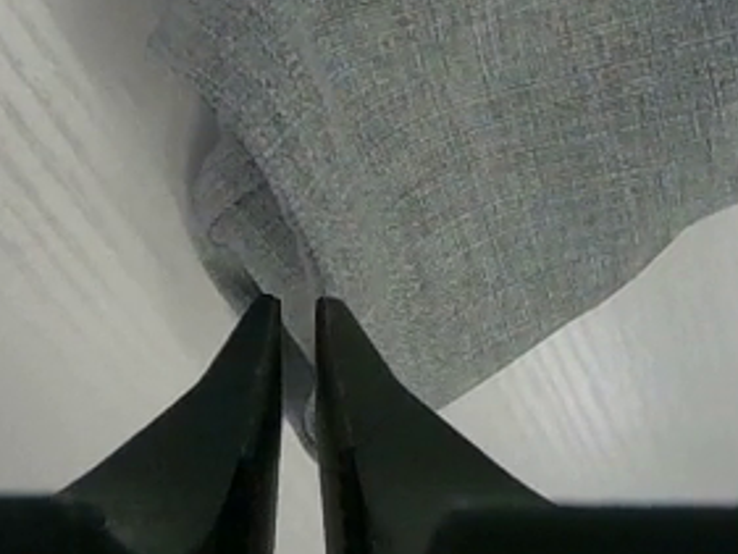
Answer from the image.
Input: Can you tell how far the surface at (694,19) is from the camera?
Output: 16.6 cm
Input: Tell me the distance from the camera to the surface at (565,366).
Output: 23.6 cm
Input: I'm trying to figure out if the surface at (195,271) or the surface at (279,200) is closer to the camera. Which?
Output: the surface at (279,200)
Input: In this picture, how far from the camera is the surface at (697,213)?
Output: 19.4 cm
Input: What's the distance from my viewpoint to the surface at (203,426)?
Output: 9.8 cm
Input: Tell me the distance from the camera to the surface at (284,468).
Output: 23.4 cm
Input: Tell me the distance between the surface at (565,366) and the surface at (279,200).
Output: 9.7 cm
